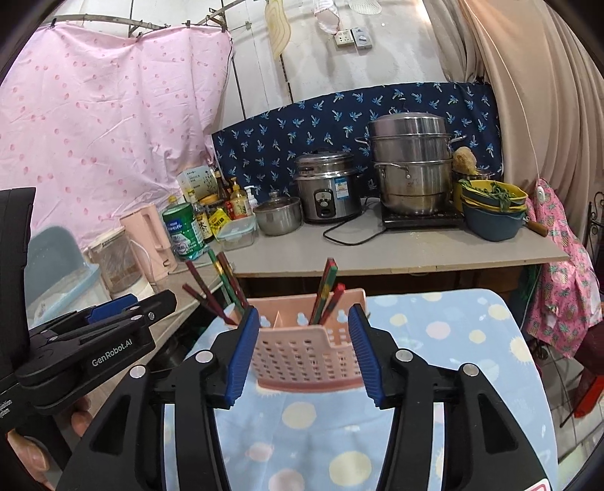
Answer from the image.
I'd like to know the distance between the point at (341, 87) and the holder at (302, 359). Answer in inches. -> 46.1
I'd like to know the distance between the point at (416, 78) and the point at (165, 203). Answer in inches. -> 52.3
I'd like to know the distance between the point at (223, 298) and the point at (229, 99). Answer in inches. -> 43.5
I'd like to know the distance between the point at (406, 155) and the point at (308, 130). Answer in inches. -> 21.7
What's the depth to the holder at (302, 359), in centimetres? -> 29.1
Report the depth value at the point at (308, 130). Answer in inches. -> 38.6
